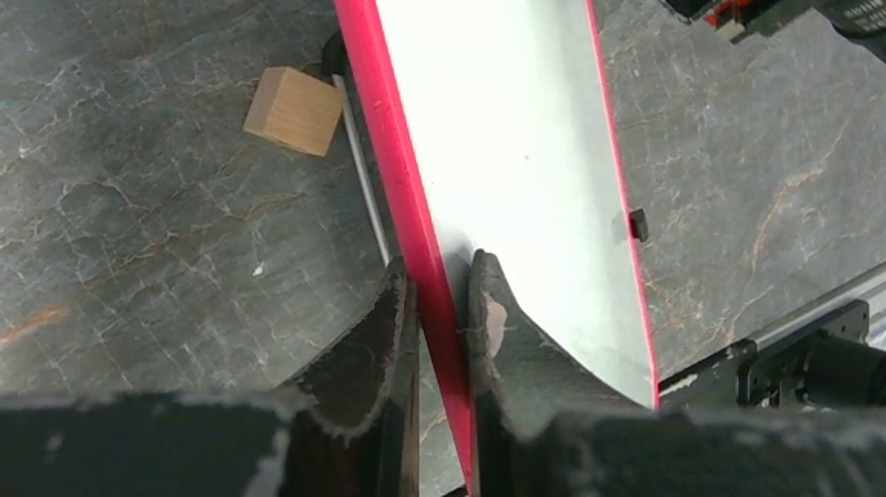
The lateral correction needed for the small wooden block at pixel column 294, row 111 is to the left.
In camera coordinates, the whiteboard at pixel column 484, row 74 has a depth of 16.8cm.
Measured along the approach axis, the fingertips are short of the small wooden block at pixel column 294, row 111 by 12.5cm.
The horizontal offset in the image from the tool tip to the whiteboard at pixel column 484, row 74 is 1.0cm right.
